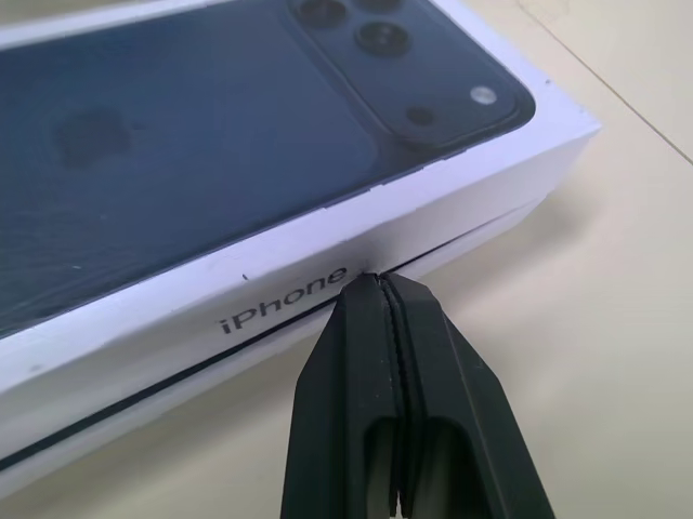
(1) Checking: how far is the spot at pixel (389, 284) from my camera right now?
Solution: 8.4 centimeters
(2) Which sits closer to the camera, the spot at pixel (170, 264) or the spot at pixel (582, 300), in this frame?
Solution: the spot at pixel (170, 264)
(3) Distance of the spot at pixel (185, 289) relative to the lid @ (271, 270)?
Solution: 1.5 centimeters
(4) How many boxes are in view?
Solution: There is one box.
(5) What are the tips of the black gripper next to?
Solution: The gripper tips are next to the side of the white iPhone box.
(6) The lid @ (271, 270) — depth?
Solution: 7.8 centimeters
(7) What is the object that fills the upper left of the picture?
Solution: A phone box
